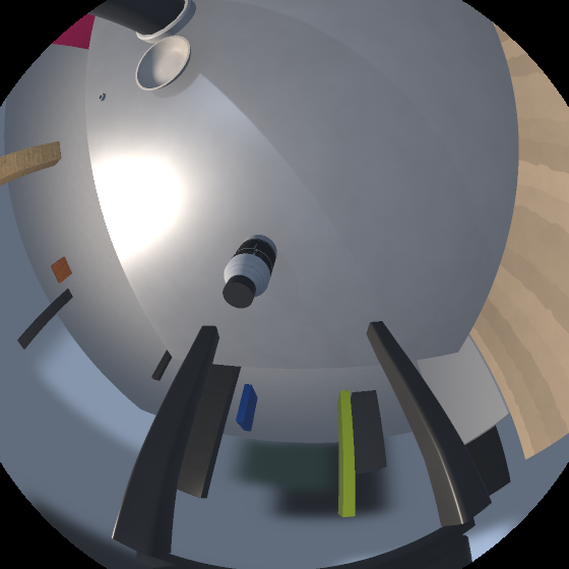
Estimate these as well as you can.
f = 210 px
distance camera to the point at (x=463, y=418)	81.6 centimetres.
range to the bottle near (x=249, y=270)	19.7 centimetres.
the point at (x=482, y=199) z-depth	18.5 centimetres.
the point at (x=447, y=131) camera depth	15.1 centimetres.
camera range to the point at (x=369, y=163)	19.6 centimetres.
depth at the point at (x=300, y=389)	207.3 centimetres.
